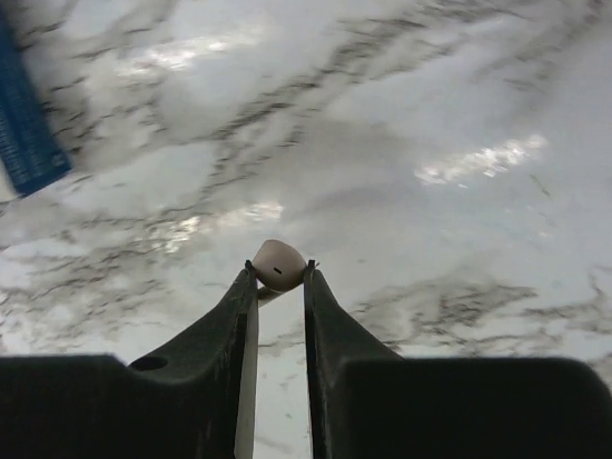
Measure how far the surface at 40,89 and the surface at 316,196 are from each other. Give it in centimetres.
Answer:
About 11.8 centimetres apart.
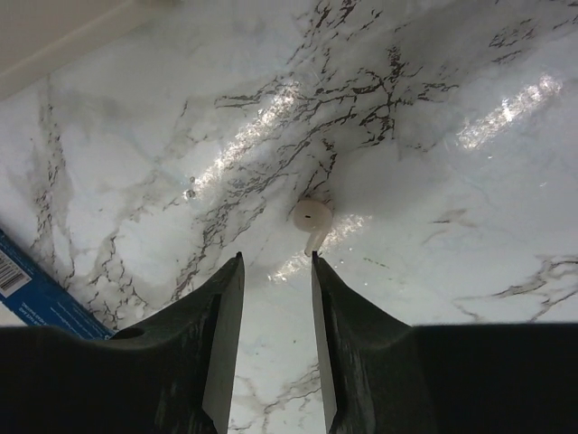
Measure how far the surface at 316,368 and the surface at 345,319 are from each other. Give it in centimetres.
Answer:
About 15.5 centimetres apart.
